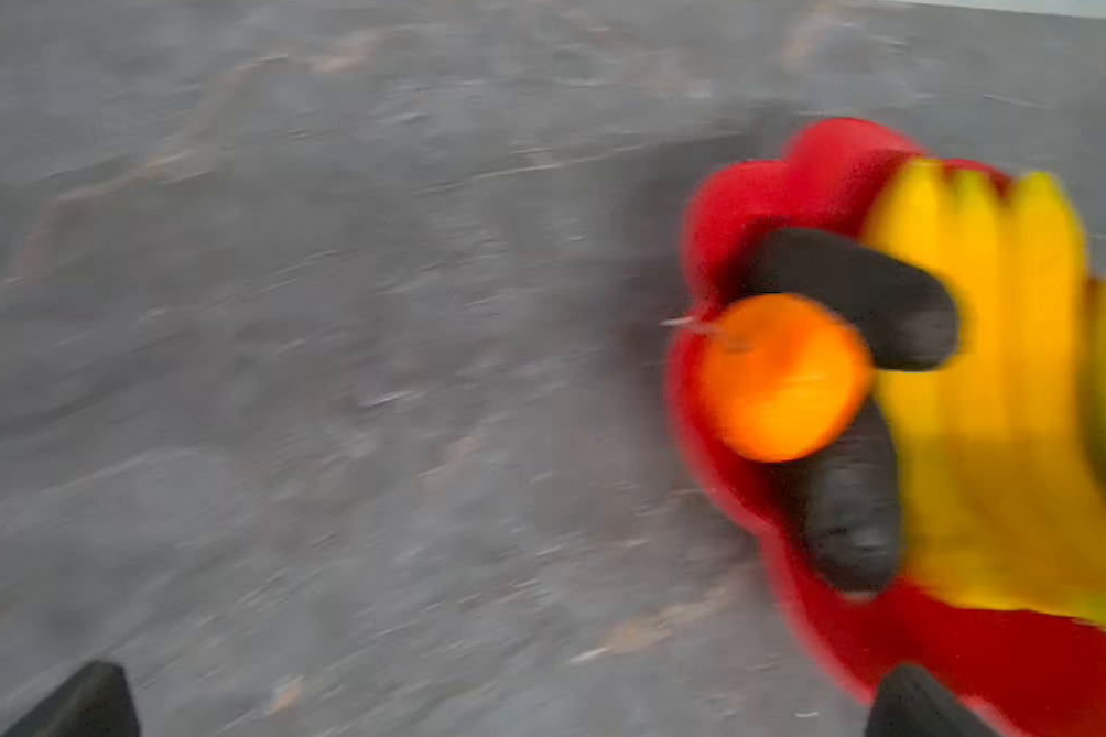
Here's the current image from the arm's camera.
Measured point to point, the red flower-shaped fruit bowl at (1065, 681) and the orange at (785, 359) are 0.15 metres apart.
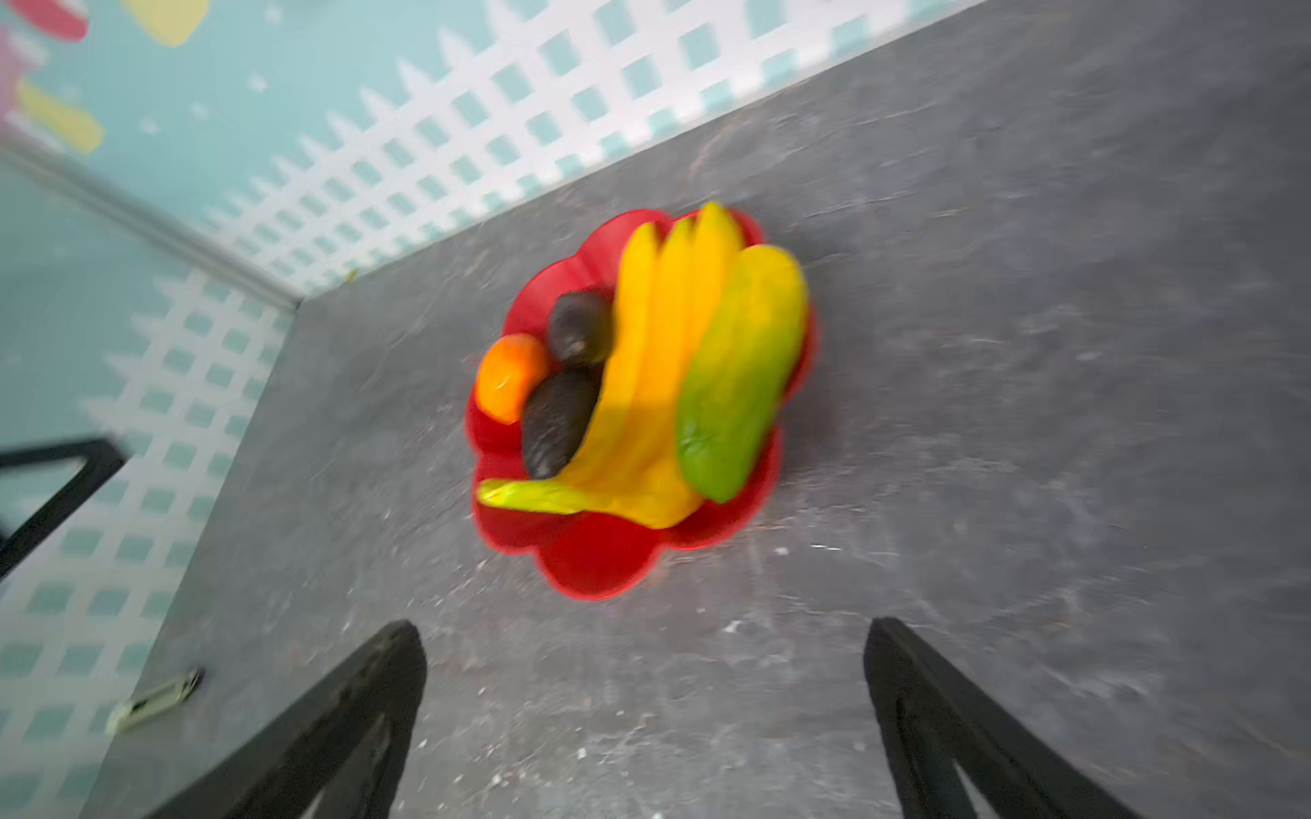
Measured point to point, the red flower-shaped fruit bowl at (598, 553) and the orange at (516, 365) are 0.14 metres apart.
